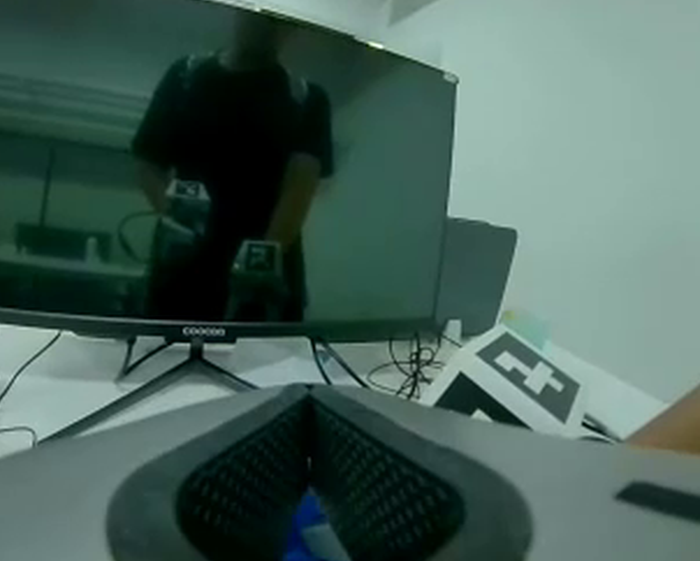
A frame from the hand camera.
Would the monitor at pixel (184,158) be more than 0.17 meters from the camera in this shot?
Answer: Yes.
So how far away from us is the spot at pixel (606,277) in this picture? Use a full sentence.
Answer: The image puts the spot at pixel (606,277) at a depth of 1.239 meters.
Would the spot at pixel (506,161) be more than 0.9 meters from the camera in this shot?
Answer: Yes.
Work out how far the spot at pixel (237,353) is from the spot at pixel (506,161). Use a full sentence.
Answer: Between the spot at pixel (237,353) and the spot at pixel (506,161), the distance is 1.697 meters.
